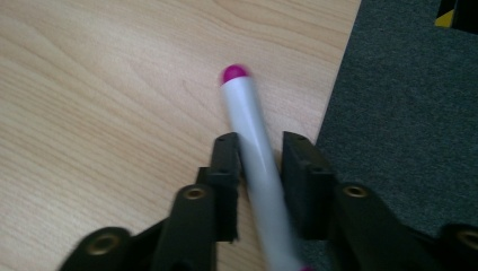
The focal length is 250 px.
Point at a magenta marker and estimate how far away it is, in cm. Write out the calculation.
Position in the image: (264, 188)
Opposite edges: (245, 175), (276, 165)
Span in the image = √((276 - 245)² + (175 - 165)²) = 33 px
Physical span ≈ 1.2 cm
Depth = focal length × physical span / span in the image = 250 × 1.2 / 33 = 9.1 cm
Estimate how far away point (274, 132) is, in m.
0.119
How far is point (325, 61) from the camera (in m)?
0.128
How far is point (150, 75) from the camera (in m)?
0.130
